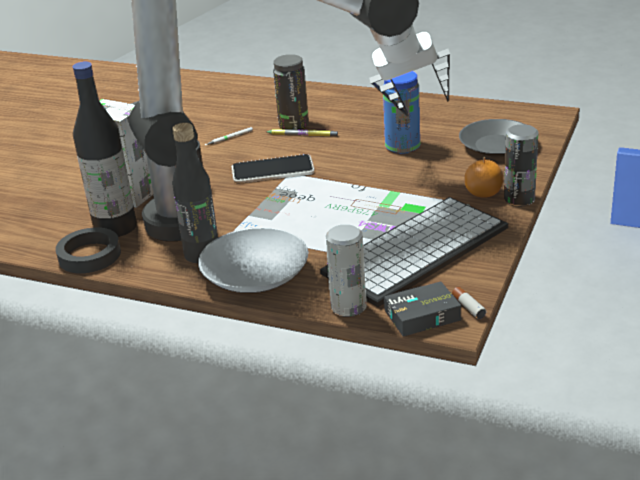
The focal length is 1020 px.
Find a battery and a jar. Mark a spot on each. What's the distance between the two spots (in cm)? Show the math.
Battery: at (469, 303), depth ~ 149.4 cm
Jar: at (398, 122), depth ~ 189.9 cm
Difference across the image ~ 32.0 cm
Depth difference = 189.9 - 149.4 = 40.5 cm
Distance = sqrt(difference across the image**2 + depth difference**2) = sqrt(32.0**2 + 40.5**2) = 51.6 cm
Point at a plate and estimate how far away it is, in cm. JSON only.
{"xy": [487, 136], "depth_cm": 196.7}
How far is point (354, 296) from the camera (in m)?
1.49
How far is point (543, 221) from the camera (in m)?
3.40
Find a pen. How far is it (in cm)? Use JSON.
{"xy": [303, 133], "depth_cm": 202.7}
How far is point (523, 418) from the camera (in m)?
2.61
